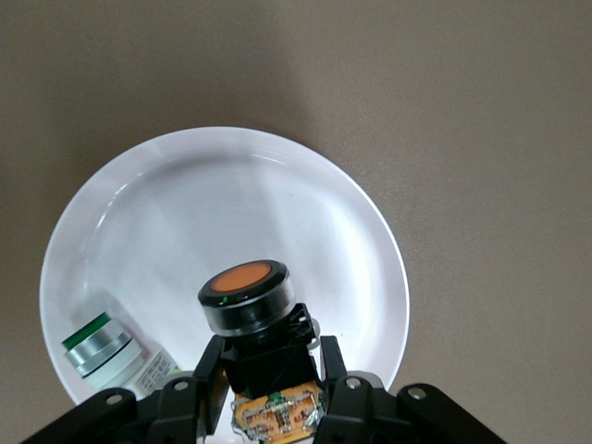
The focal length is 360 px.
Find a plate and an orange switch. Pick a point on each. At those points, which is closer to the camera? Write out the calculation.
Plate: pixel (240, 204), depth ≈ 18.7 cm
Orange switch: pixel (250, 310), depth ≈ 12.4 cm
Compare the depths: 12.4 < 18.7
Answer: orange switch
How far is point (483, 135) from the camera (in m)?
0.185
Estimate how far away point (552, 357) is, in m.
0.203
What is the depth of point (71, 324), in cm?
18.2
